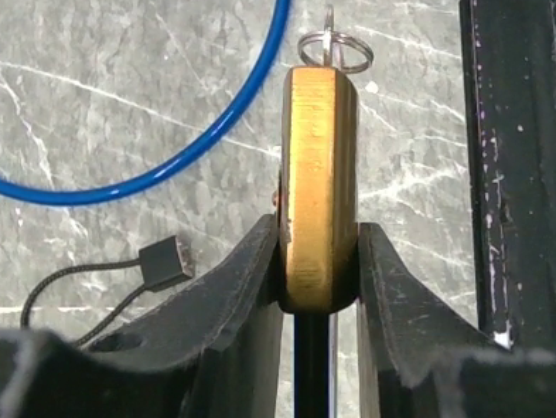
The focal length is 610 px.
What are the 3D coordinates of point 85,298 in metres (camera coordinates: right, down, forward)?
(-0.145, 0.067, 0.495)

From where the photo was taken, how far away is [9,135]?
0.551 m

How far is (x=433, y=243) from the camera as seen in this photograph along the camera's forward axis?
0.439 m

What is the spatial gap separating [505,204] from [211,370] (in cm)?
40.4

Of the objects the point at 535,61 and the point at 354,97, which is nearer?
the point at 354,97

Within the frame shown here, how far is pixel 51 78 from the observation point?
55.6 centimetres

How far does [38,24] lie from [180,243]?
261mm

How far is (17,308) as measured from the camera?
507 mm

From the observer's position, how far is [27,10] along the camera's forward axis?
1.909 ft

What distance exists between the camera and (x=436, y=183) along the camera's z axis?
44.9cm

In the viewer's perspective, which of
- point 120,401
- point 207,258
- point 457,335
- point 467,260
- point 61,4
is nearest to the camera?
point 120,401

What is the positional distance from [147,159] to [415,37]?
24.0 centimetres

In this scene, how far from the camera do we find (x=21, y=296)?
20.05 inches

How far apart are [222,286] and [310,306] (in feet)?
0.066

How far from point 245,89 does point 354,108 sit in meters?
0.389

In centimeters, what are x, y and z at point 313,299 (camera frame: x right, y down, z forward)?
(0.7, 1.6, 11.4)

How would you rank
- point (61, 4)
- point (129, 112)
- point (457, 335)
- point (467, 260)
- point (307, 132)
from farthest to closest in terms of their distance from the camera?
point (61, 4), point (129, 112), point (467, 260), point (307, 132), point (457, 335)

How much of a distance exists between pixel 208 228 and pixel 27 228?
0.154 meters

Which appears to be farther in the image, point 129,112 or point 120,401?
point 129,112

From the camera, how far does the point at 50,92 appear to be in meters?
0.552

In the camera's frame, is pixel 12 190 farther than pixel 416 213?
Yes

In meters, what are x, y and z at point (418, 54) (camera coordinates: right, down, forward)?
(0.113, -0.124, 0.477)

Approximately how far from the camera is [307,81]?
4.51 inches
